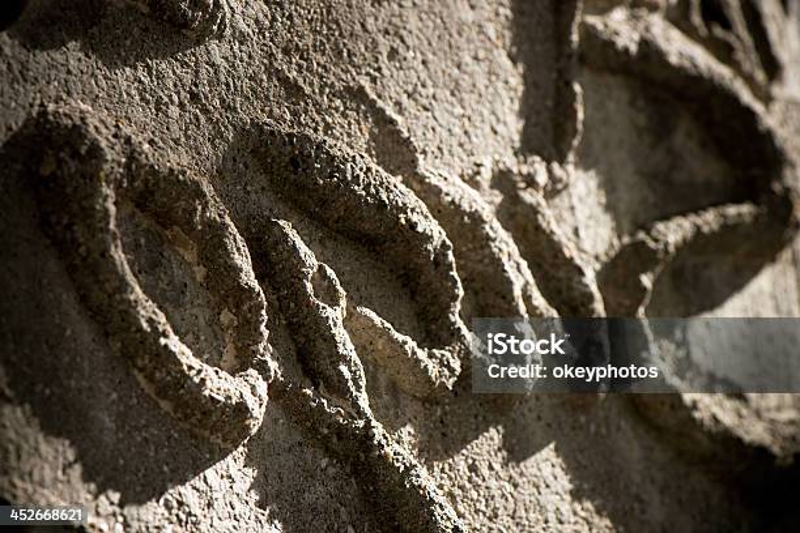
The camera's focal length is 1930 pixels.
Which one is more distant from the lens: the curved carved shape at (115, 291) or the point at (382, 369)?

The point at (382, 369)

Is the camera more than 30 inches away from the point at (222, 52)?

No

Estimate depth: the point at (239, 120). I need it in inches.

About 16.5 inches

